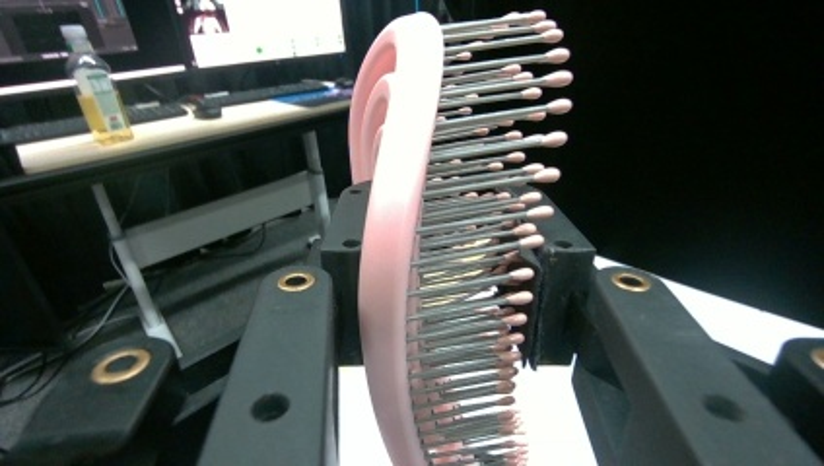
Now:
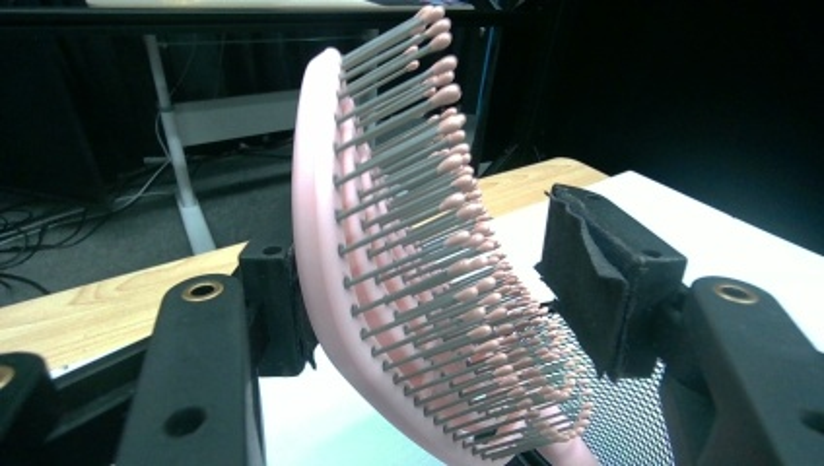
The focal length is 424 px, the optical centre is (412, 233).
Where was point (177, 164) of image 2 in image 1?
[137, 286]
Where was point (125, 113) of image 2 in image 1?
[78, 246]
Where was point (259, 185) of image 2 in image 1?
[224, 288]
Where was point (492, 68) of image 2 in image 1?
hidden
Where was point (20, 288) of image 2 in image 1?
out of view
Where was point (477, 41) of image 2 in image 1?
hidden
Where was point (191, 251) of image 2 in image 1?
hidden
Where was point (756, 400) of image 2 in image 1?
on the gripper
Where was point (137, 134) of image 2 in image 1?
[92, 264]
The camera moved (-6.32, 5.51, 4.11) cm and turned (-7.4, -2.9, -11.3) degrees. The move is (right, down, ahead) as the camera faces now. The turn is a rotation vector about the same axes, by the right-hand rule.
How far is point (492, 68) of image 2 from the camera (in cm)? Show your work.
Match in image 1: hidden, so can't triangulate
Depth ≈ 133.0 cm
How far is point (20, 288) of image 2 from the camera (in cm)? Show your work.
Match in image 1: out of view, so can't triangulate
Depth ≈ 121.2 cm
